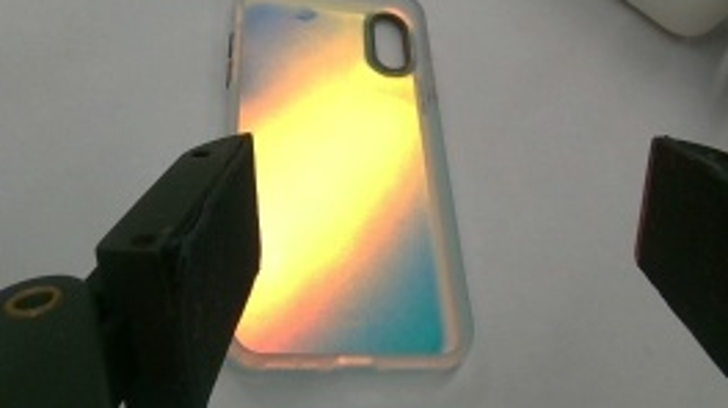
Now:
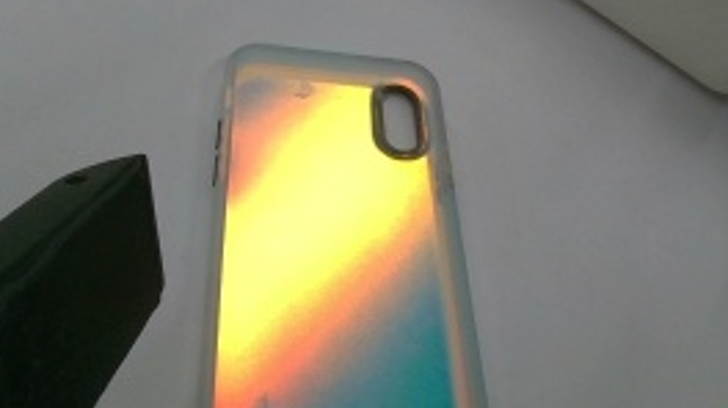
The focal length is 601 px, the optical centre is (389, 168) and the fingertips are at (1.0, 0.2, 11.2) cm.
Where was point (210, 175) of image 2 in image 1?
[224, 78]
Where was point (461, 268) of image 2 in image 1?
[443, 166]
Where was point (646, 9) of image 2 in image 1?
out of view
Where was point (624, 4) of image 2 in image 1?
out of view
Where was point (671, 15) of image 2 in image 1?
out of view
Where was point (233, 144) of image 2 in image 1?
[243, 55]
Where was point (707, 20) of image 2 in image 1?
out of view
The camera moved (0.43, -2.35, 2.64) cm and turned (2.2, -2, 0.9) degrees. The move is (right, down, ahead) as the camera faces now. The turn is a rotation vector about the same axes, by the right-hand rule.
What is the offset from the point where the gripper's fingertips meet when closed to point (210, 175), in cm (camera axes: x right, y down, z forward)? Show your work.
Match in image 1: (224, 78)
Lens distortion: small
Corrected for the turn = (224, 78) rotated by (-2.2, 2, -0.9) degrees = (246, 105)
Shift in y = 105 − 175 = -70 px
Pixels from centre = 105 − 168 = -63 px
Depth = (focal length × move down − pixels from centre × move ahead) ÷ shift = (601 × (-2.35) − (-63) × 2.64) ÷ (-70) = (-1412.35 − (-166.32)) ÷ (-70) = -1246.03 ÷ (-70) = 17.8 cm
Right of the camera = (x − centre x) × depth ÷ focal length = (210 − 389) × 17.8 ÷ 601 = -5.3 cm
Down from the camera = (y − centre y) × depth ÷ focal length = (175 − 168) × 17.8 ÷ 601 = 0.2 cm
Offset = (right, down, depth) − fingertips = (-5.3, 0.2, 17.8) − (1.0, 0.2, 11.2) = (-6.3, 0.0, 6.6) cm
Is that point where the fingertips would close? no
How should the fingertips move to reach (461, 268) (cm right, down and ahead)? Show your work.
Match in image 1: (443, 166)
Lens distortion: small
Corrected for the turn = (443, 166) rotated by (-2.2, 2, -0.9) degrees = (464, 188)
Shift in y = 188 − 268 = -80 px
Pixels from centre = 188 − 168 = 20 px
Depth = (focal length × move down − pixels from centre × move ahead) ÷ shift = (601 × (-2.35) − 20 × 2.64) ÷ (-80) = (-1412.35 − 52.8) ÷ (-80) = -1465.15 ÷ (-80) = 18.3 cm
Right of the camera = (x − centre x) × depth ÷ focal length = (461 − 389) × 18.3 ÷ 601 = 2.2 cm
Down from the camera = (y − centre y) × depth ÷ focal length = (268 − 168) × 18.3 ÷ 601 = 3.0 cm
Offset = (right, down, depth) − fingertips = (2.2, 3.0, 18.3) − (1.0, 0.2, 11.2) = (1.2, 2.8, 7.1) cm
Is that point where the fingertips would close? no
